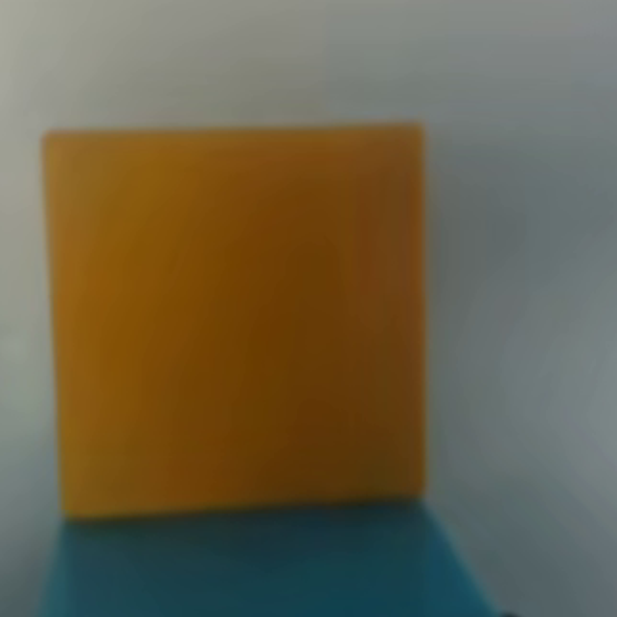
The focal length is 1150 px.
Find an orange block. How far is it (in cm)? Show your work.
Position in the image: (238, 271)
Edges: (233, 131), (240, 507)
Size in the image = √((240 − 233)² + (507 − 131)²) = 376 px
Physical size ≈ 4.3 cm
Distance from the camera = focal length × physical size ÷ size in the image = 1150 × 4.3 ÷ 376 = 13.2 cm
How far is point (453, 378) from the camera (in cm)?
17.0
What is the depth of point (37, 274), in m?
0.156
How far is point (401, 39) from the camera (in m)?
0.157
